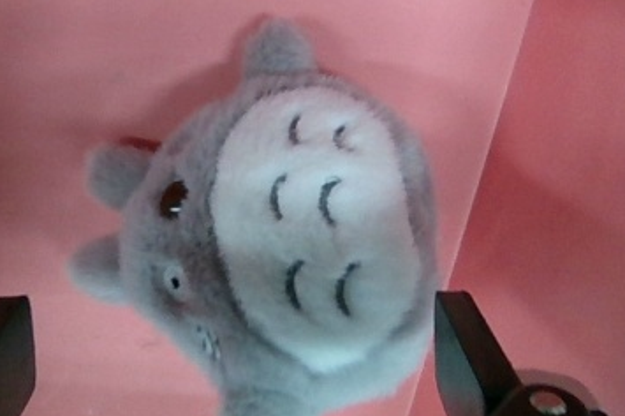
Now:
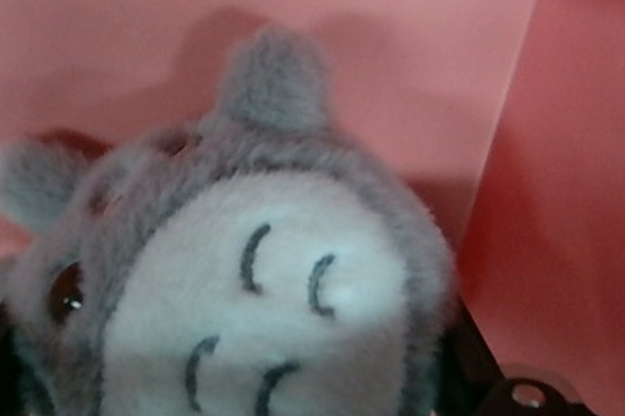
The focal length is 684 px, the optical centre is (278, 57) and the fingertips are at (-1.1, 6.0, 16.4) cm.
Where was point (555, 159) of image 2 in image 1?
[550, 130]
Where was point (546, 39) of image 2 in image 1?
[537, 44]
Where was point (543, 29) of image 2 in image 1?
[534, 37]
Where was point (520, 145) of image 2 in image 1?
[519, 119]
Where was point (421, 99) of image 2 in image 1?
[445, 86]
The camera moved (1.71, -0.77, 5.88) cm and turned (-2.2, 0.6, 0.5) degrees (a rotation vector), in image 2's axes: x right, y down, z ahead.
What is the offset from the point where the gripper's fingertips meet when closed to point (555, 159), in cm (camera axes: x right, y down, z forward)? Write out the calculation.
In image 1: (550, 130)
Lens distortion: small
Corrected for the turn = (550, 130) rotated by (2.2, -0.6, -0.5) degrees = (541, 101)
Shift in y = 101 - 159 = -58 px
Pixels from centre = 101 - 57 = 44 px
Depth = (focal length * move down - pixels from centre * move ahead) / shift = (684 * (-0.77) - 44 * 5.88) / (-58) = (-526.68 - 258.72) / (-58) = -785.4 / (-58) = 13.5 cm
Right of the camera = (x - centre x) * depth / focal length = (555 - 278) * 13.5 / 684 = 5.5 cm
Down from the camera = (y - centre y) * depth / focal length = (159 - 57) * 13.5 / 684 = 2.0 cm
Offset = (right, down, depth) - fingertips = (5.5, 2.0, 13.5) - (-1.1, 6.0, 16.4) = (6.6, -4.0, -2.9) cm
Between the fingers? no
